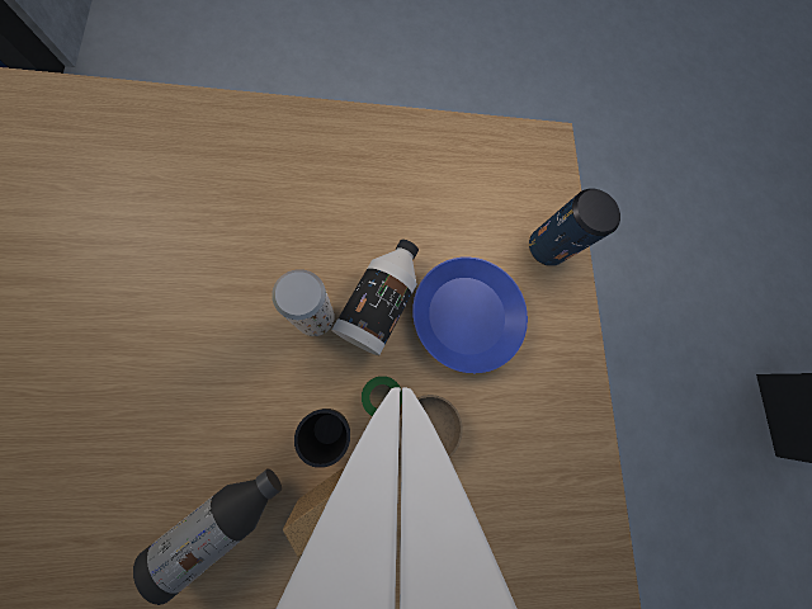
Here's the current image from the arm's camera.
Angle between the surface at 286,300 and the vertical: 90°
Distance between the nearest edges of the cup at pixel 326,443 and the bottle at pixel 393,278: 3 inches
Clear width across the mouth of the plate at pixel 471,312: 6 inches
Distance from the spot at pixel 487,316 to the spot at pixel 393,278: 6 inches
